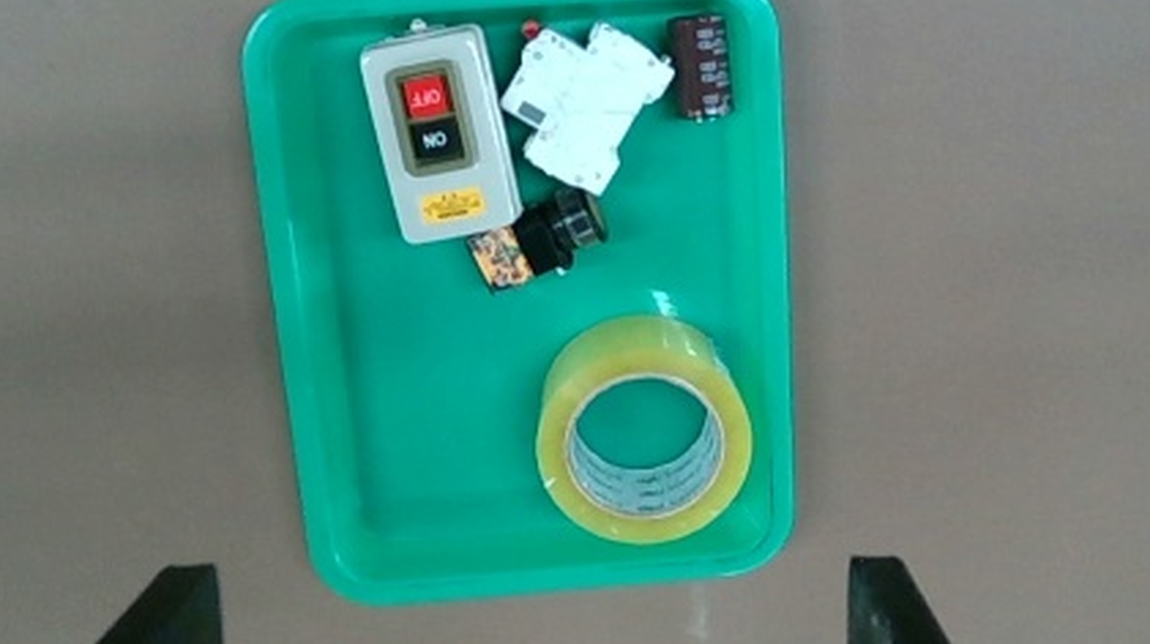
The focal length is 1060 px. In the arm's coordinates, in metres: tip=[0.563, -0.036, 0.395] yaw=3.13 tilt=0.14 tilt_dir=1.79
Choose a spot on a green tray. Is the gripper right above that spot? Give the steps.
Green tray: pixel (310, 416)
Where the gripper would land: (560, 140)
Gap right in the image ≈ -0.135 m
Gap up in the image ≈ -0.146 m
Image right, in the arm's axes = (cos(yaw), sin(yaw)) = (cos(3.13), sin(3.13)) = (-1.000, 0.012)
Image up, in the arm's axes = (-sin(yaw), cos(yaw)) = (-0.012, -1.000)
Move = gap right × image right + gap up × image up = -0.135 × (-1.000, 0.012) + (-0.146) × (-0.012, -1.000) = (0.137, 0.144) m
New position = tip + move = (0.563, -0.036) + (0.137, 0.144) = (0.700, 0.108) m
Length of the move = √(0.137² + 0.144²) = 0.199 m
Lined up (within 0.02 m)? 0.199 ≥ 0.02, so no
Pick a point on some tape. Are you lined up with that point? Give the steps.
Tape: pixel (648, 432)
Where the gripper would land: (560, 140)
Gap right in the image ≈ 0.044 m
Gap up in the image ≈ -0.176 m
Image right, in the arm's axes = (cos(yaw), sin(yaw)) = (cos(3.13), sin(3.13)) = (-1.000, 0.012)
Image up, in the arm's axes = (-sin(yaw), cos(yaw)) = (-0.012, -1.000)
Move = gap right × image right + gap up × image up = 0.044 × (-1.000, 0.012) + (-0.176) × (-0.012, -1.000) = (-0.042, 0.177) m
New position = tip + move = (0.563, -0.036) + (-0.042, 0.177) = (0.521, 0.141) m
Length of the move = √((-0.042)² + 0.177²) = 0.182 m
Lined up (within 0.02 m)? 0.182 ≥ 0.02, so no
